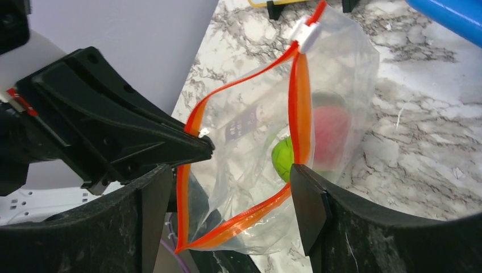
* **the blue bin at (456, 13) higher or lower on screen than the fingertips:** Higher.
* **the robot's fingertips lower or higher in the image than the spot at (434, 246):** Higher.
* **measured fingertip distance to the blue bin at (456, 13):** 17.5 cm.
